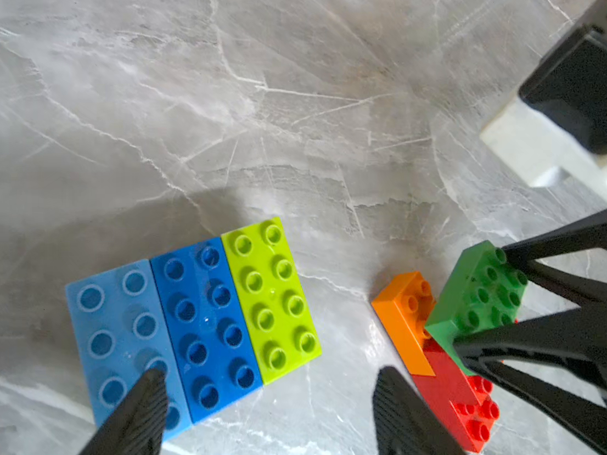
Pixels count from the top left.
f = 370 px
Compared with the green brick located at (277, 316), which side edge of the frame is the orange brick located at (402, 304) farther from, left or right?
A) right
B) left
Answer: B
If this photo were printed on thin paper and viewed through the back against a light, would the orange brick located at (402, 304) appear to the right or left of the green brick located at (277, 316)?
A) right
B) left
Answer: B
